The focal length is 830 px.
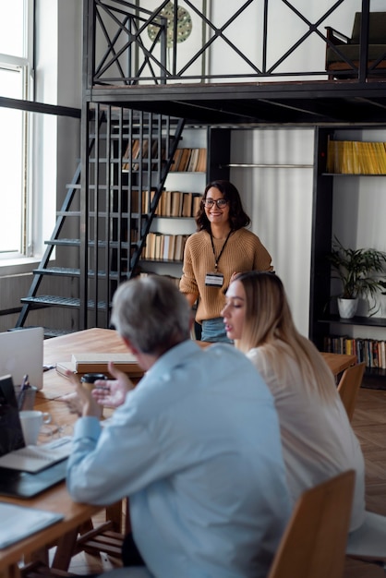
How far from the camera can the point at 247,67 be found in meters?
7.99

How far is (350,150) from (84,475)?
19.1ft

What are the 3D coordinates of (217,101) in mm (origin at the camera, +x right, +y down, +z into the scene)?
(179, -1378, 6082)

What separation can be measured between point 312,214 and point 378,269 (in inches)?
29.6

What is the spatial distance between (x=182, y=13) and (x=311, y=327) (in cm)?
336

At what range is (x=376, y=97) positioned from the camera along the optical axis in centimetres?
526

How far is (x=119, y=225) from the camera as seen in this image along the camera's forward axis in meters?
6.91

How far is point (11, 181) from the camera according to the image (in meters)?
7.92

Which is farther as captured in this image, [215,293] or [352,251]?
[352,251]

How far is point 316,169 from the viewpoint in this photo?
286 inches

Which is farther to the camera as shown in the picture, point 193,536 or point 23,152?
point 23,152

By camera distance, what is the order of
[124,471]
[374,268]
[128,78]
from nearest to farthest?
[124,471] < [128,78] < [374,268]

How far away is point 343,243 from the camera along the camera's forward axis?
7680mm

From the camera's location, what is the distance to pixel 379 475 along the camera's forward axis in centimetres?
500

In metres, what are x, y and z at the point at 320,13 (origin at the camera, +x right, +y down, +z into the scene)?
(1.17, -2.52, 7.58)

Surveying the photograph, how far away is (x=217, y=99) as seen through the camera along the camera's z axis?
5484 millimetres

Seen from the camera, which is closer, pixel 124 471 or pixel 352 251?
pixel 124 471

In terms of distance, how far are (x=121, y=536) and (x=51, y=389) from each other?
0.86m

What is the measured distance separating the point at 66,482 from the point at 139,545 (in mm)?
249

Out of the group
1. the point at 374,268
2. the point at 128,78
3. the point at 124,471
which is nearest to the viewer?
the point at 124,471

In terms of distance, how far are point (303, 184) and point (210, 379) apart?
593 centimetres

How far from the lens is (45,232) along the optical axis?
318 inches

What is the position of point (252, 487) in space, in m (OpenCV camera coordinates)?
(0.15, 0.49, 2.04)
